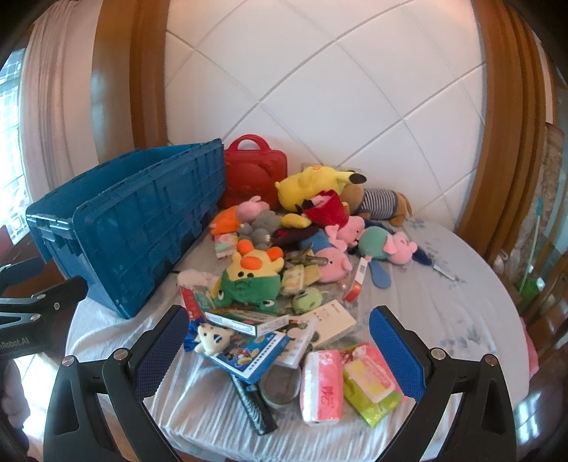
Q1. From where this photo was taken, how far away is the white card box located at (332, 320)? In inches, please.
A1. 16.1 inches

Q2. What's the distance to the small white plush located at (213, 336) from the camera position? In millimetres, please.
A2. 321 millimetres

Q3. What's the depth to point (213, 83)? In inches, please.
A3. 27.6 inches

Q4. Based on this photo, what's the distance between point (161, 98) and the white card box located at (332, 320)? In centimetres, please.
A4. 103.8 centimetres

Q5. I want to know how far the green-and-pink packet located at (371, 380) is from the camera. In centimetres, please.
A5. 28.9 centimetres

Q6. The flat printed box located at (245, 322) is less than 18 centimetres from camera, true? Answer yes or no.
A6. no

